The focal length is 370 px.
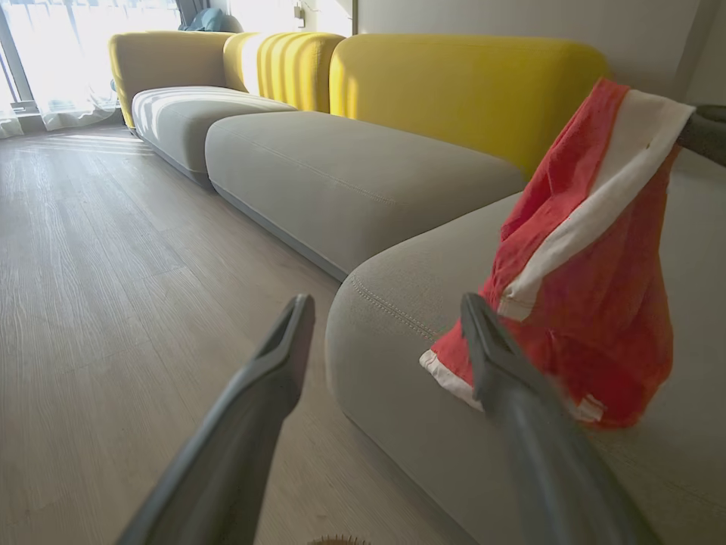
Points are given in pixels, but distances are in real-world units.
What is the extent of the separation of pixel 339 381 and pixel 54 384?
665mm

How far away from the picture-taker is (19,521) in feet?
1.935

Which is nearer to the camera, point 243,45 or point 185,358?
point 185,358

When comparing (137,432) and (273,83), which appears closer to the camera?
(137,432)

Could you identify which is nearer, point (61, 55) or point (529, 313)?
point (529, 313)

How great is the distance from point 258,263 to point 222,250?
0.536 feet

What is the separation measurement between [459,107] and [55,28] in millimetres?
3289

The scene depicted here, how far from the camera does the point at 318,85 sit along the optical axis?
5.906 feet

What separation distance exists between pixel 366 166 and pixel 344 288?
48.3cm

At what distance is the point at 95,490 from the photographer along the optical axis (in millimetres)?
633

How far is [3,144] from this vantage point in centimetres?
259.8

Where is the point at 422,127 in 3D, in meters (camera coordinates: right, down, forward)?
(0.216, -0.534, 1.330)

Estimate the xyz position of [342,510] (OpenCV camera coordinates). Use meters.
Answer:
(-0.033, 0.378, 0.597)

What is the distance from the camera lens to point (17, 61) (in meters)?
2.704

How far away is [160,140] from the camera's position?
1.930 meters

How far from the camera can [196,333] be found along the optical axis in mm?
957

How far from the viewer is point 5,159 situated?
228.8 cm

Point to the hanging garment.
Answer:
(595,303)
